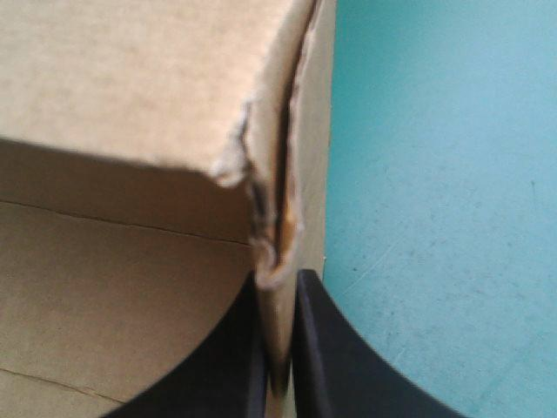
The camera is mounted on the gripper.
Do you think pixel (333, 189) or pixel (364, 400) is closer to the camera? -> pixel (364, 400)
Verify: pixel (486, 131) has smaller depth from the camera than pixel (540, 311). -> no
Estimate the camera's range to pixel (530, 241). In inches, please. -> 9.6 in
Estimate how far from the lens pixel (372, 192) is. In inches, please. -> 10.8 in
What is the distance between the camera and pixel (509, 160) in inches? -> 10.6 in
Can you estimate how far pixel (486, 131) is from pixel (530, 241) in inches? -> 3.0 in
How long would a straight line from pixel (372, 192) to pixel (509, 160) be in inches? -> 3.4 in
